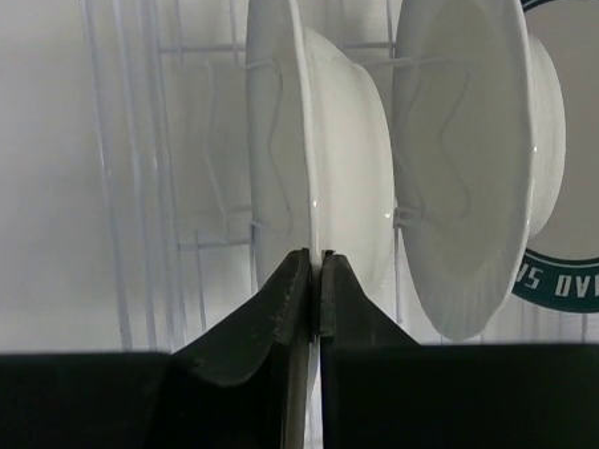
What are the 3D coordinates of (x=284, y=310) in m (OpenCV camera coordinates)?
(-0.003, 0.016, 0.099)

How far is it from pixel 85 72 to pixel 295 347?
0.872ft

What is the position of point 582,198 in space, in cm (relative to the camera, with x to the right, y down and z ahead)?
(13.6, -1.2, 24.0)

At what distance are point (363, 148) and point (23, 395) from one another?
5.63 inches

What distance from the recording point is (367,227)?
172 millimetres

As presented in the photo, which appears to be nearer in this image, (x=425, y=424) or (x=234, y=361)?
(x=425, y=424)

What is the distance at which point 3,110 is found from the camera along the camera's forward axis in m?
0.29

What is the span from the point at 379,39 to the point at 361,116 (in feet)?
0.57

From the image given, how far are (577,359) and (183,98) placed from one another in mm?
297

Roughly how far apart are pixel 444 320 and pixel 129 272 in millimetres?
190

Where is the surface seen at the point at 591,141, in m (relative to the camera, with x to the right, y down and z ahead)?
(0.137, -0.039, 0.231)

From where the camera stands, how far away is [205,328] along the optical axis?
333 millimetres

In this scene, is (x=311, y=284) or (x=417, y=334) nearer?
(x=311, y=284)

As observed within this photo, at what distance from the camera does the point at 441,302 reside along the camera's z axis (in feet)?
0.75

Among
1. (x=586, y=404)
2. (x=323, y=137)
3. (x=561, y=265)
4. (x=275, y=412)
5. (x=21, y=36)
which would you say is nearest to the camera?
(x=586, y=404)

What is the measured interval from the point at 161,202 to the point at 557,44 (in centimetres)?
23.2

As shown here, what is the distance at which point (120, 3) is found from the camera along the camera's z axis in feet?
0.95

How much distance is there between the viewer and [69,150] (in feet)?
0.99

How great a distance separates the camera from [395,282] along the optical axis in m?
0.35

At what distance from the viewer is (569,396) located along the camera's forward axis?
0.102ft

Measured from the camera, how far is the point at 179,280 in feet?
1.06

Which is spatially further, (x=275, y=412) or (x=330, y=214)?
(x=330, y=214)

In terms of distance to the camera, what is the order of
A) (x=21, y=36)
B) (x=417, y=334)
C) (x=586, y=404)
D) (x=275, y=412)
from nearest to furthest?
(x=586, y=404) → (x=275, y=412) → (x=21, y=36) → (x=417, y=334)
